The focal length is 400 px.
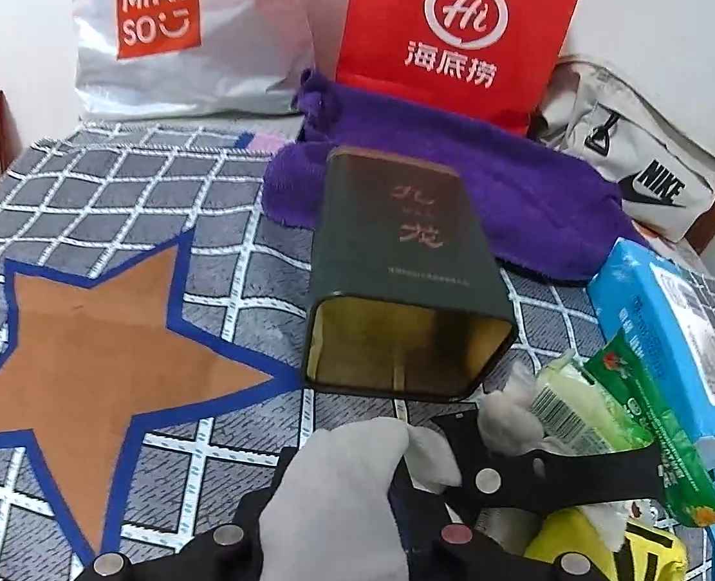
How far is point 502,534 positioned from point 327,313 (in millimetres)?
110

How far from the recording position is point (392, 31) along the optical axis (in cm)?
34.3

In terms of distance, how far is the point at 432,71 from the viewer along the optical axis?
1.219 feet

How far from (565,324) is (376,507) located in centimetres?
21.7

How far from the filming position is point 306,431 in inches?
6.09

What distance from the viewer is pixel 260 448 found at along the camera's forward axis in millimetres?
145

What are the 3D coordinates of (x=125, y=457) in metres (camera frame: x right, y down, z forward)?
(-0.092, 0.062, 0.126)

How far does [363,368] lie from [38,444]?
0.483 ft

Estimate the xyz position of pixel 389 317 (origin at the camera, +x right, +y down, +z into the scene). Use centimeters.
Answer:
(1.1, 0.9, 13.9)

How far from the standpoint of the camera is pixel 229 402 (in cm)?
15.6

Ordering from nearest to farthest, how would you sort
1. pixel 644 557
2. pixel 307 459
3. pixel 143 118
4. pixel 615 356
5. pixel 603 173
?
pixel 307 459, pixel 644 557, pixel 615 356, pixel 143 118, pixel 603 173

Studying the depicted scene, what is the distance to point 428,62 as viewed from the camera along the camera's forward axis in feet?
1.19

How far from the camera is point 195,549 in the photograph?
2.56 inches

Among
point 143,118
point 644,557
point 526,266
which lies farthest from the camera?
point 143,118

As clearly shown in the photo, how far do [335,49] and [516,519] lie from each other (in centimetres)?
46.6

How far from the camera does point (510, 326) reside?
0.467ft

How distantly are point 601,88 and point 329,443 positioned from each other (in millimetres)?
509

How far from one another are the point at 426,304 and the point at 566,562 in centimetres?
9.2

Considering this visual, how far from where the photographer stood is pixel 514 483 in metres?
0.13

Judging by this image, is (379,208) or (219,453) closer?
(219,453)

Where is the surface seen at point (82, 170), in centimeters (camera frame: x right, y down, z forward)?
(-21.6, -10.7, 25.3)

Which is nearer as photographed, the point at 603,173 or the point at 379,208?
the point at 379,208

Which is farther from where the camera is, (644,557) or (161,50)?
(161,50)
